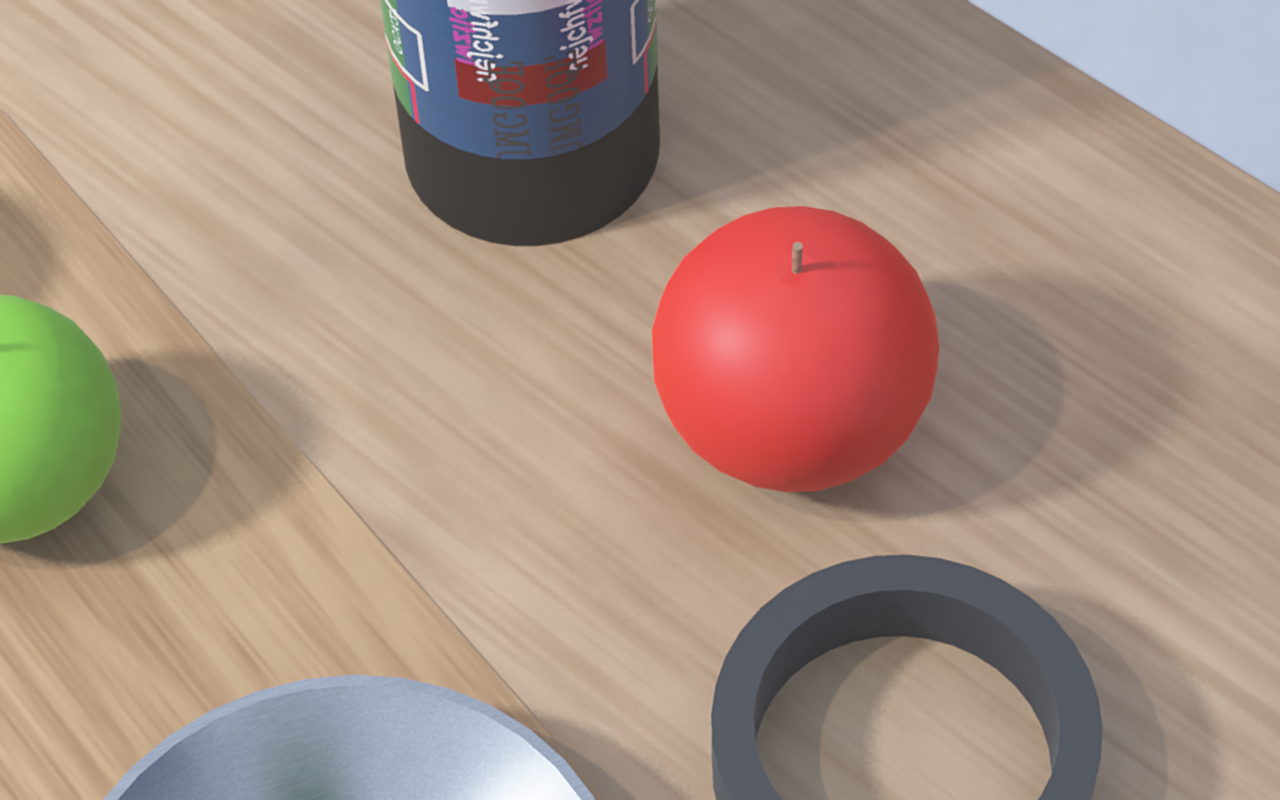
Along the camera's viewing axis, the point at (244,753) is 74cm out.
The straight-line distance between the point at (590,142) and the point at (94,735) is 21cm.
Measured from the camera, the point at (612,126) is 82cm away.
